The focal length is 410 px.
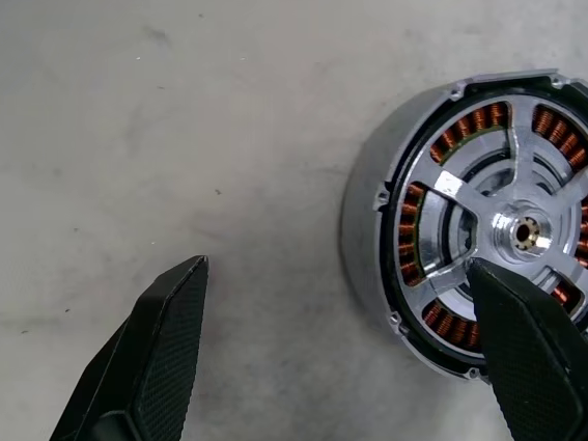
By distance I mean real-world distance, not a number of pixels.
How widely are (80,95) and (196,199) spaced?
0.037 m

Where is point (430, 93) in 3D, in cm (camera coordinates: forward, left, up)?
(11.2, -3.8, 3.5)

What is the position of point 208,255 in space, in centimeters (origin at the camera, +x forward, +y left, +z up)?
(10.9, 2.3, -0.9)

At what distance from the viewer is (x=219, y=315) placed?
0.367ft

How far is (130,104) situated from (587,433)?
111mm

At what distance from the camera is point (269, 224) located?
0.113m

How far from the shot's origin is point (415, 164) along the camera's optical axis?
0.339 ft

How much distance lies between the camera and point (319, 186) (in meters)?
0.117

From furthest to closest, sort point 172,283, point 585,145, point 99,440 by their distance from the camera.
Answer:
point 585,145, point 172,283, point 99,440

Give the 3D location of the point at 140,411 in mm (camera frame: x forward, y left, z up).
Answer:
(62, 23, -29)

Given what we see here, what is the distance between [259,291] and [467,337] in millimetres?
58

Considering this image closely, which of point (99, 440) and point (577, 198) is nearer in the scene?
point (99, 440)

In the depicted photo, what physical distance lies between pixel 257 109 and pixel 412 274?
6.1 centimetres

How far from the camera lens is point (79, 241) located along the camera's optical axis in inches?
3.91

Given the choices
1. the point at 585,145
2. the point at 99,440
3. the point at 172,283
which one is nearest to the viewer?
the point at 99,440

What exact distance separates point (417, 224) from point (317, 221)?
28mm

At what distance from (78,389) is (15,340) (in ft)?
0.148

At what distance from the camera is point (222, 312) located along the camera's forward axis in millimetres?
112

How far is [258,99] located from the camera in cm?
10.9

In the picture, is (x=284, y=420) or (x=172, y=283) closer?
(x=172, y=283)

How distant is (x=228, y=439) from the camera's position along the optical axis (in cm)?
11.7

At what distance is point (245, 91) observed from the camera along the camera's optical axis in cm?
10.8

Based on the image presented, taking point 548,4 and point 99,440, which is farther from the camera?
point 548,4
